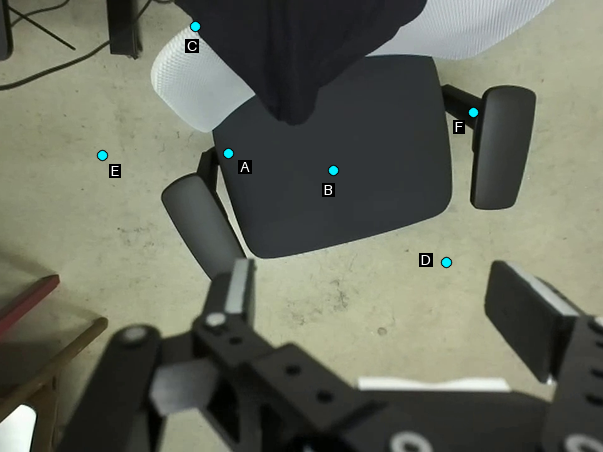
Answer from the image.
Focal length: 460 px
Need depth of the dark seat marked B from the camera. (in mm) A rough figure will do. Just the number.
1026

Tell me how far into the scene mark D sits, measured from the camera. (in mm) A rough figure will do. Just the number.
1629

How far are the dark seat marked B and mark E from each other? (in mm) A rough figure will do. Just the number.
780

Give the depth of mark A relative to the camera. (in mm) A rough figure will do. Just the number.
999

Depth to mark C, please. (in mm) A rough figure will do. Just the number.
380

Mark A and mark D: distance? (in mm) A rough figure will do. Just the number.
960

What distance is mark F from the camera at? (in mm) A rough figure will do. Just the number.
908

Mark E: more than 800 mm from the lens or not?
Yes.

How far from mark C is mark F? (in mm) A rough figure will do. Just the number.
678

